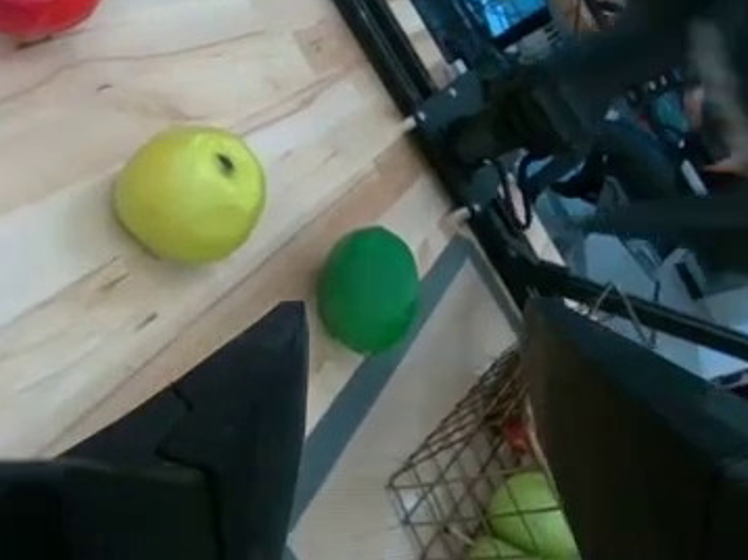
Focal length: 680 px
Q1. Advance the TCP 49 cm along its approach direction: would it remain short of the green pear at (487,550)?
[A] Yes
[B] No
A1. [B] No

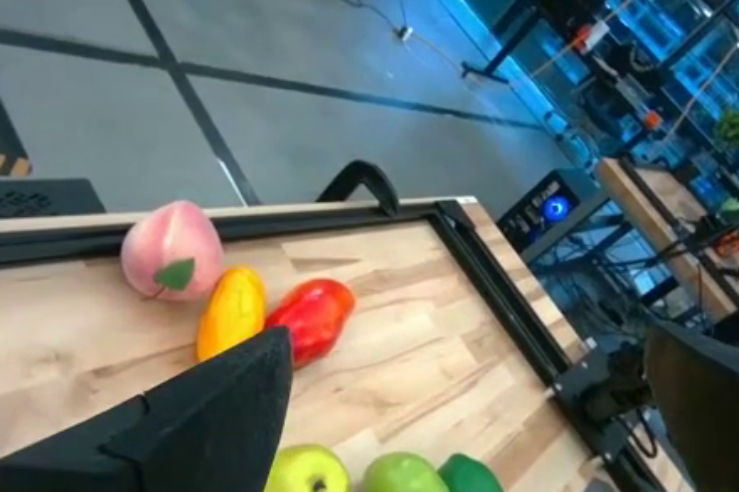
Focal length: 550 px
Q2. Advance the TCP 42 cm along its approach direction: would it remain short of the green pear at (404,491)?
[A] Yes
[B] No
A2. [B] No

